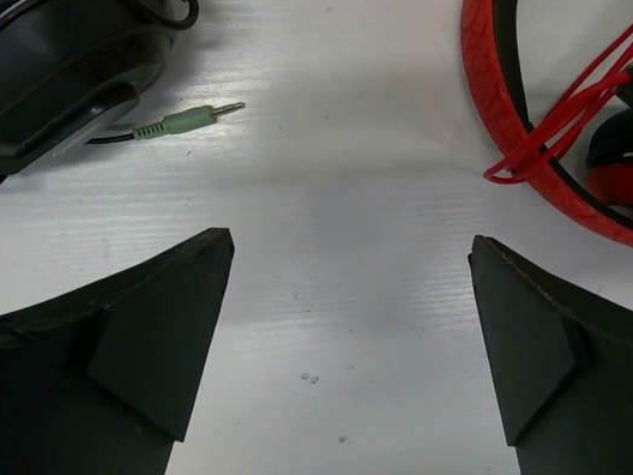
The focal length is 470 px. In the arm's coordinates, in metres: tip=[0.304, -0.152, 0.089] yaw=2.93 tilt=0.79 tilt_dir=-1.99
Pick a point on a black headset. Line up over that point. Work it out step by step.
Black headset: pixel (80, 25)
Spot straight below the gripper: (321, 207)
Gap right in the picture ≈ -0.077 m
Gap up in the picture ≈ 0.065 m
Picture right, in the arm's axes = (cos(yaw), sin(yaw)) = (cos(2.93), sin(2.93)) = (-0.978, 0.210)
Picture up, in the arm's axes = (-sin(yaw), cos(yaw)) = (-0.210, -0.978)
Move = gap right · picture right + gap up · picture up = -0.077 · (-0.978, 0.210) + 0.065 · (-0.210, -0.978) = (0.062, -0.080) m
Target = tip + move = (0.304, -0.152) + (0.062, -0.080) = (0.366, -0.232) m
Length of the move = √(0.062² + (-0.080)²) = 0.101 m
Already lined up (within 0.02 m)? 0.101 ≥ 0.02, so no
